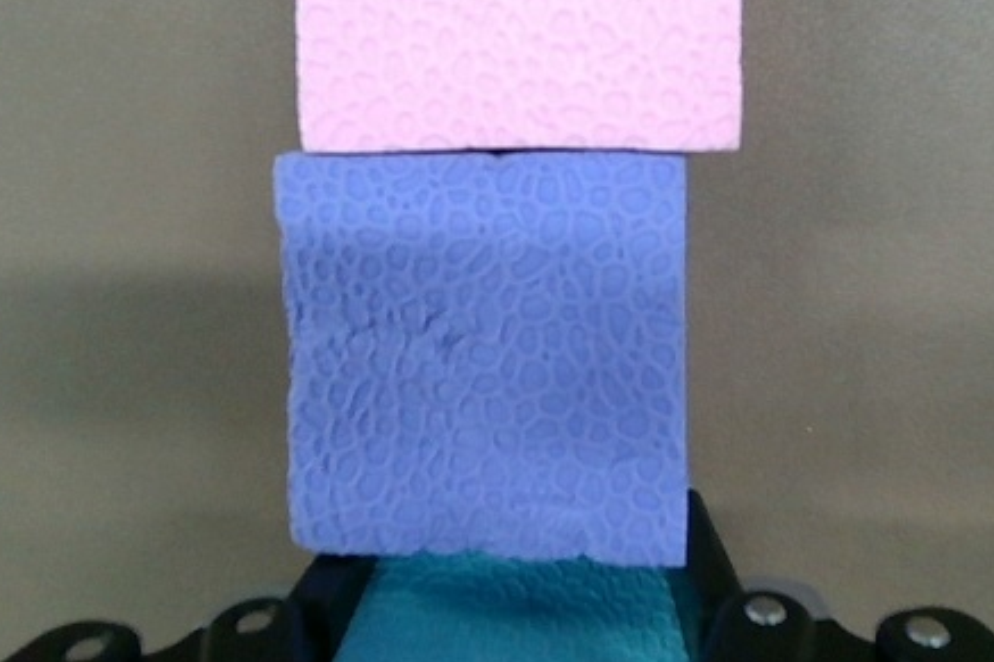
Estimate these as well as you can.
How far off is the purple cube at <483, 353> from the light blue foam cube at <501, 649> (centimetres)? No need to be exact.
approx. 4cm
How much is the width of the purple cube at <483, 353> (centimetres)? No need to be exact.
approx. 6cm
